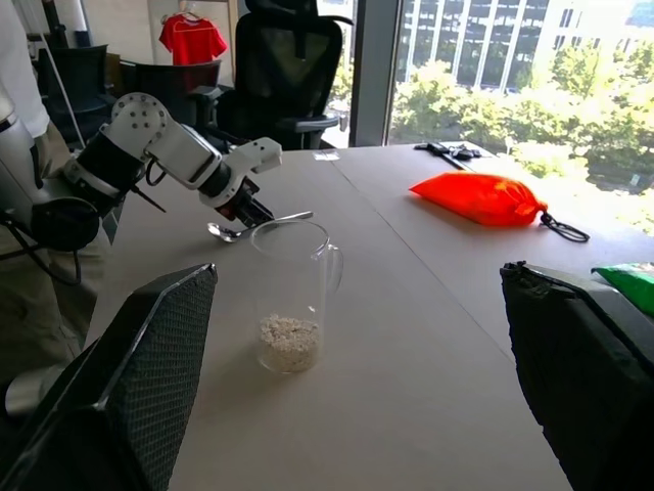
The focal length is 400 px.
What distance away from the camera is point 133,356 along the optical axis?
2.42 inches

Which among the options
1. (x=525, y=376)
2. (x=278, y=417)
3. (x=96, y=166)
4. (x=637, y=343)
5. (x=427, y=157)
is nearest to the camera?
(x=637, y=343)

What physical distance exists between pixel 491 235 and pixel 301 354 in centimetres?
37.7

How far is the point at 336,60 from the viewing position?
1053 mm

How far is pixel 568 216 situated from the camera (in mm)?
649

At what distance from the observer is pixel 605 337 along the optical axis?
6.4cm

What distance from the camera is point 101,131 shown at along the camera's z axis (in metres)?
0.428

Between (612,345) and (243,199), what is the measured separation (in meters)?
0.491

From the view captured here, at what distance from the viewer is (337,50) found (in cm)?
105.0

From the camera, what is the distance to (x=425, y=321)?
439 millimetres

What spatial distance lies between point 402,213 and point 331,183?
163 mm

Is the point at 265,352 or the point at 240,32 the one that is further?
the point at 240,32

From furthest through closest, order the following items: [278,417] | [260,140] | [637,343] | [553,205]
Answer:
1. [553,205]
2. [260,140]
3. [278,417]
4. [637,343]

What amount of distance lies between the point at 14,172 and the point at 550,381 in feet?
1.571

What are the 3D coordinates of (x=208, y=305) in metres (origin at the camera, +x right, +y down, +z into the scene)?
(-0.028, 0.013, 0.096)

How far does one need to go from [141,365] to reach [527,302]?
7.5cm

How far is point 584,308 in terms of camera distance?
70 mm

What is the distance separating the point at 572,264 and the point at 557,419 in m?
0.552

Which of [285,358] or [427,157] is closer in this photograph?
[285,358]

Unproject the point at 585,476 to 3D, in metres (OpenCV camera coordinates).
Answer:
(0.045, 0.038, 0.067)

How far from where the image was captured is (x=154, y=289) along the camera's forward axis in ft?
0.253

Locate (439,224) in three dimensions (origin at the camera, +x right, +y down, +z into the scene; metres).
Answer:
(0.184, -0.040, 0.625)
